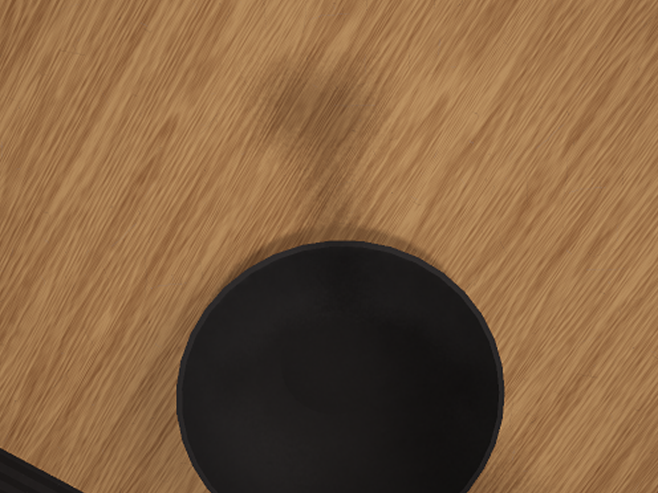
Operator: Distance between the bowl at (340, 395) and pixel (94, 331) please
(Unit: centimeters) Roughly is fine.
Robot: 16 cm.
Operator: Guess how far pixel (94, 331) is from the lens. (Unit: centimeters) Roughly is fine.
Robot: 32 cm.
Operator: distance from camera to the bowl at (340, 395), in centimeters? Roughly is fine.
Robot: 32 cm.
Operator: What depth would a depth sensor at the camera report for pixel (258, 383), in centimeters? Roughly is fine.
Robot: 32 cm.
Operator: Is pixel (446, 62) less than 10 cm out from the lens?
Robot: No.
